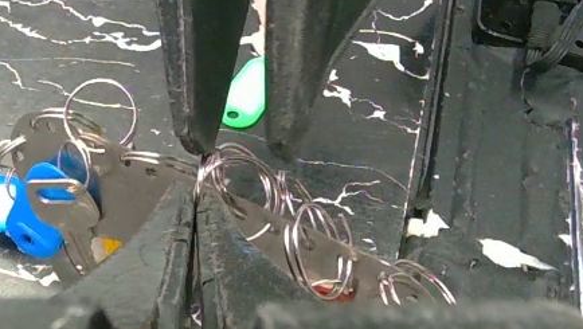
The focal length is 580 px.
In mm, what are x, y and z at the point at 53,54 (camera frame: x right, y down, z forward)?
(-123, -57, 283)

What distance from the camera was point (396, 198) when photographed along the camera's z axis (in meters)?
0.27

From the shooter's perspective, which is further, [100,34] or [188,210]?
[100,34]

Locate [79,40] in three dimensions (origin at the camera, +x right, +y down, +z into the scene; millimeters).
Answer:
(-111, -65, 291)

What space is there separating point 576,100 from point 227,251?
0.894 ft

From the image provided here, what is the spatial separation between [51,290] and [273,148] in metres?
0.13

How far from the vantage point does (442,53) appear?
32.8 cm

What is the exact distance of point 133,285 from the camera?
0.08 metres

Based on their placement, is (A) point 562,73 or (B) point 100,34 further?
(A) point 562,73

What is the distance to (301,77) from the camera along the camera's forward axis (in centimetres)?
12.2

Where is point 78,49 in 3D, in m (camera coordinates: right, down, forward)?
(-0.111, -0.060, 0.287)

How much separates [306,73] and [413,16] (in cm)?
23.6

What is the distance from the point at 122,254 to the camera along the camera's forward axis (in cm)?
9.5

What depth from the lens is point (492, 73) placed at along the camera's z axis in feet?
1.07

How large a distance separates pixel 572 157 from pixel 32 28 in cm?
27.7

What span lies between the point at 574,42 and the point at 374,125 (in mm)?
131

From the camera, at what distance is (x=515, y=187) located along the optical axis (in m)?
0.28

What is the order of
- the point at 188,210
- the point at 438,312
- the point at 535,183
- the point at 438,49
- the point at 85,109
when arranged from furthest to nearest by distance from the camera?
the point at 438,49 → the point at 535,183 → the point at 85,109 → the point at 188,210 → the point at 438,312

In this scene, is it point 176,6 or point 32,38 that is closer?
point 176,6

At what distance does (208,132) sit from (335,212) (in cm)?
12.3

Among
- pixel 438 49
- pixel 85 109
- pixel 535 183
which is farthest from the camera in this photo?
pixel 438 49

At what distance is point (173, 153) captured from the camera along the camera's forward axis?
0.26m

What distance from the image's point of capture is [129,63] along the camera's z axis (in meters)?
0.29
